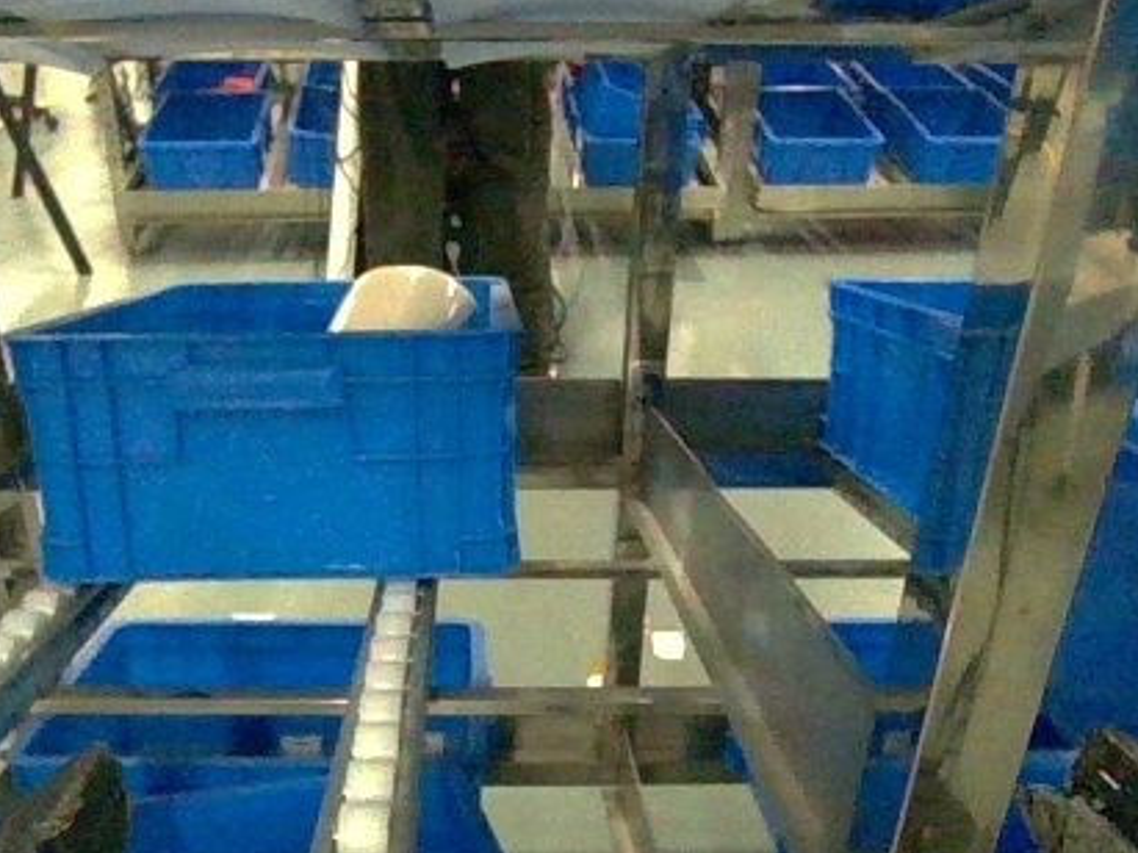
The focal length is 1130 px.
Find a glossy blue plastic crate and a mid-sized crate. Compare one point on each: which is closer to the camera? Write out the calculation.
Glossy blue plastic crate: at (214, 436), depth: about 70.1 cm
Mid-sized crate: at (275, 749), depth: about 129.0 cm
Comparison: 70.1 < 129.0
Closer: glossy blue plastic crate
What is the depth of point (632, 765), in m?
1.219
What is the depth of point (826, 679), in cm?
52.6
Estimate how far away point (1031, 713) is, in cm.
37.2
